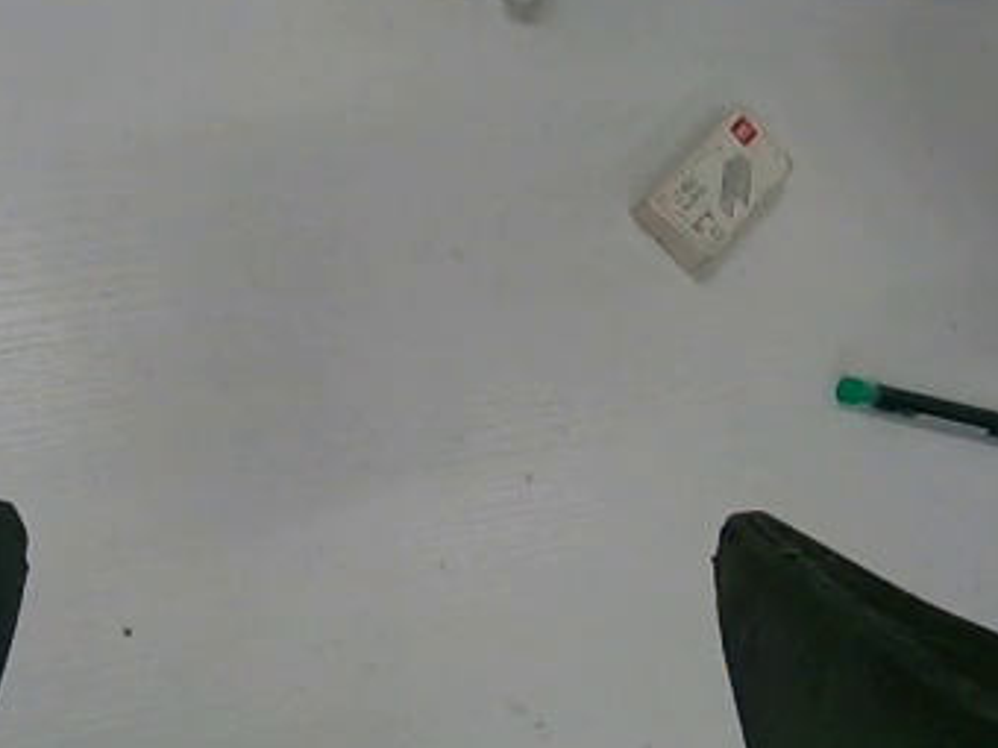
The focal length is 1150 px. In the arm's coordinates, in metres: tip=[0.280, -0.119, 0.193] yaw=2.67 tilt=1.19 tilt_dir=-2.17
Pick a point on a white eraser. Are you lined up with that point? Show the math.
White eraser: pixel (714, 192)
Where the gripper would land if lowered vertically: (180, 635)
Offset right in the picture ≈ 0.163 m
Offset up in the picture ≈ 0.148 m
Picture right, in the arm's axes = (cos(yaw), sin(yaw)) = (cos(2.67), sin(2.67)) = (-0.891, 0.454)
Picture up, in the arm's axes = (-sin(yaw), cos(yaw)) = (-0.454, -0.891)
Move = offset right * picture right + offset up * picture up = 0.163 * (-0.891, 0.454) + 0.148 * (-0.454, -0.891) = (-0.212, -0.058) m
Target = tip + move = (0.280, -0.119) + (-0.212, -0.058) = (0.068, -0.177) m
Distance to move = sqrt((-0.212)^2 + (-0.058)^2) = 0.220 m
Lined up (within 0.02 m)? 0.220 >= 0.02, so no
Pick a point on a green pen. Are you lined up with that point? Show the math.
Green pen: pixel (961, 415)
Where the gripper would land if lowered vertically: (180, 635)
Offset right in the picture ≈ 0.262 m
Offset up in the picture ≈ 0.083 m
Picture right, in the arm's axes = (cos(yaw), sin(yaw)) = (cos(2.67), sin(2.67)) = (-0.891, 0.454)
Picture up, in the arm's axes = (-sin(yaw), cos(yaw)) = (-0.454, -0.891)
Move = offset right * picture right + offset up * picture up = 0.262 * (-0.891, 0.454) + 0.083 * (-0.454, -0.891) = (-0.271, 0.045) m
Target = tip + move = (0.280, -0.119) + (-0.271, 0.045) = (0.009, -0.074) m
Distance to move = sqrt((-0.271)^2 + 0.045^2) = 0.275 m
Lined up (within 0.02 m)? 0.275 >= 0.02, so no
